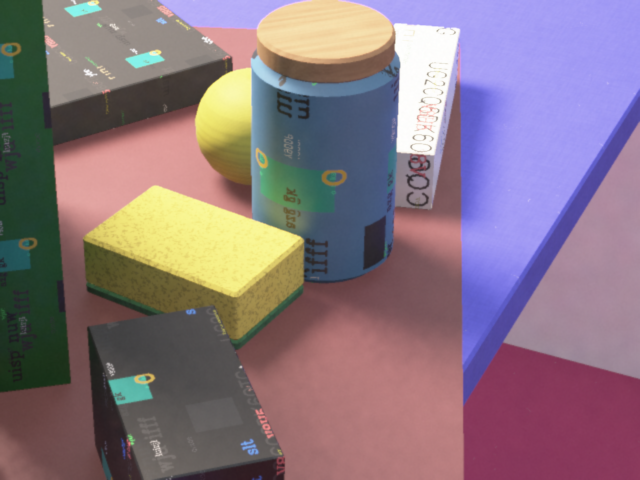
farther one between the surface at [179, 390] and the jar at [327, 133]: The jar at [327, 133]
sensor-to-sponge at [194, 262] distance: 99.4 cm
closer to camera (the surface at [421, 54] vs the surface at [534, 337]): The surface at [421, 54]
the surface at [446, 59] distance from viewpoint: 119.5 cm
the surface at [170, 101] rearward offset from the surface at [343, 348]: 21.4 cm
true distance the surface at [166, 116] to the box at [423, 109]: 18.0 cm
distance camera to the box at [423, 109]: 113.7 cm
